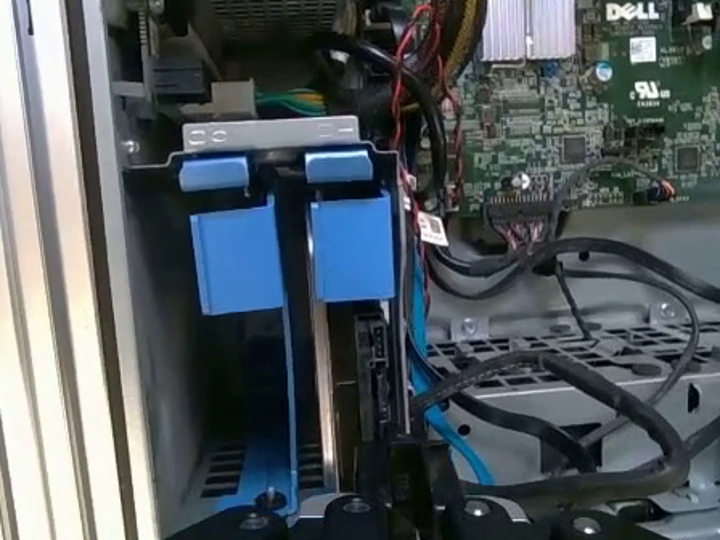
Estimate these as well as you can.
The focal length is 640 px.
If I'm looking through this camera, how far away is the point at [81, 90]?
5.6 inches
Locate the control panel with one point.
I can't answer that: there isn't a control panel in the photo.
